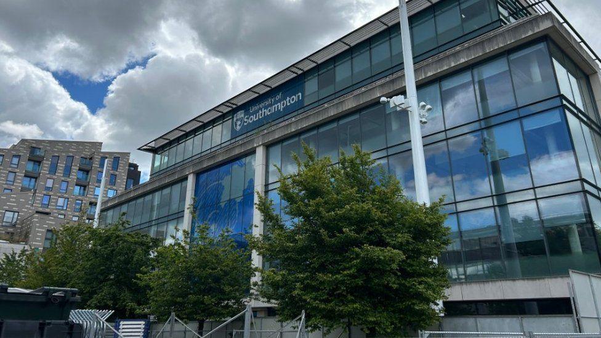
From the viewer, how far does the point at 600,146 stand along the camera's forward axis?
17906 millimetres

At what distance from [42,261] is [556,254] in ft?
97.0

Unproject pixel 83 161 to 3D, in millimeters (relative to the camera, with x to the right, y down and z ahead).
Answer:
(-37770, -1286, 78812)

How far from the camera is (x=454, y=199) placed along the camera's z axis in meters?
17.4

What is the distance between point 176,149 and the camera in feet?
117

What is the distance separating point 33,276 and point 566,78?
31.1 m

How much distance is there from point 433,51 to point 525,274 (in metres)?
11.1

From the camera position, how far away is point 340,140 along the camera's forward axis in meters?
22.5

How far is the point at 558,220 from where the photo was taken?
1492 centimetres

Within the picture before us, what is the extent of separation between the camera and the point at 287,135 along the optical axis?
82.6 ft

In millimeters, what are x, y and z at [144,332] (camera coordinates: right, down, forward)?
(-6467, 6786, 18766)

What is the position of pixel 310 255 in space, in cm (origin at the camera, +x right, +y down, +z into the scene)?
(29, 258, 1354)

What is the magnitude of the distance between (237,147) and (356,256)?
16.6 metres

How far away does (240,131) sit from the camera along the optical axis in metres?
30.3

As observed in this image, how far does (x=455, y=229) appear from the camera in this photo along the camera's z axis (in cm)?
1705

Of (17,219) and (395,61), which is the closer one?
(395,61)

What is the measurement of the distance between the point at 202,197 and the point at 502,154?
62.3ft

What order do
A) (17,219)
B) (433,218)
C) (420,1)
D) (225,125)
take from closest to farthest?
(433,218)
(420,1)
(225,125)
(17,219)

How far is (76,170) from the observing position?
253 ft

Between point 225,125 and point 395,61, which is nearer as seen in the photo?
point 395,61

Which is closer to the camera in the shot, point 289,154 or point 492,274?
point 492,274

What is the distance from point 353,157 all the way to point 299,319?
217 inches

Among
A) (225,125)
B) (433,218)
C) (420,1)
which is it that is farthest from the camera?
(225,125)
